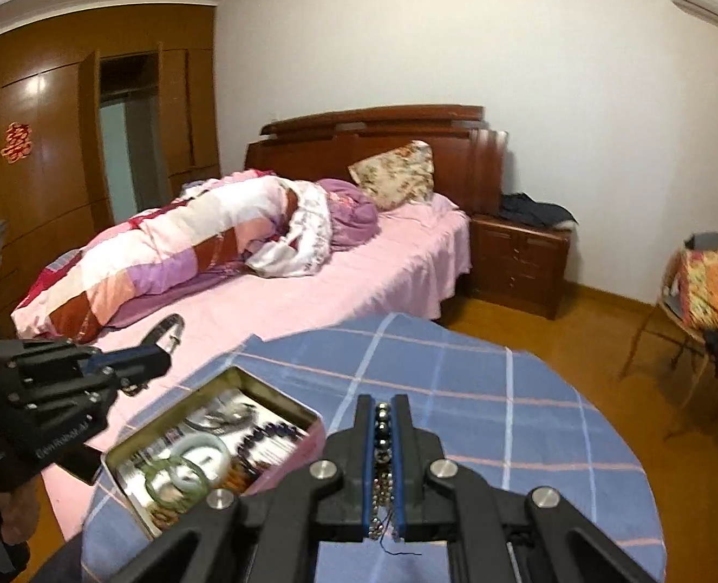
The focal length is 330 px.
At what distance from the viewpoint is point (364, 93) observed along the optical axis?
1985mm

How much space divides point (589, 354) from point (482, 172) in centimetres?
106.8

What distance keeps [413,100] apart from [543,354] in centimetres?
166.1

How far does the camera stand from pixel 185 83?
7.634ft

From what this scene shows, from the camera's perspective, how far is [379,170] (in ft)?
5.71

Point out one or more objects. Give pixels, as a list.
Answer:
- metal bead necklace (383, 438)
- green bangle (182, 479)

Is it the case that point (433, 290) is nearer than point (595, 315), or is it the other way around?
point (433, 290)

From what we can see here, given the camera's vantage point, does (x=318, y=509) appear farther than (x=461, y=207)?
No

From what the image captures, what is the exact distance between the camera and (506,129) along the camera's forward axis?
1.63 meters

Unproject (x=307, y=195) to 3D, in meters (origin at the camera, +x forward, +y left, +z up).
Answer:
(1.257, 0.204, 0.377)

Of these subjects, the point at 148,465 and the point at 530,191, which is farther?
the point at 530,191

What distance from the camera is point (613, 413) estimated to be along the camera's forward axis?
929 mm

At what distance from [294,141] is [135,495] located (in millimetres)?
2457

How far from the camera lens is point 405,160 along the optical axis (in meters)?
1.70

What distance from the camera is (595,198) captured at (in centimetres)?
148.7

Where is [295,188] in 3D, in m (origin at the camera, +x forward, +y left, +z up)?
(1.259, 0.253, 0.409)

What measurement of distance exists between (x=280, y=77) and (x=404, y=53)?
1087 mm

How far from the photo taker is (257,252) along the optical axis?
3.577ft
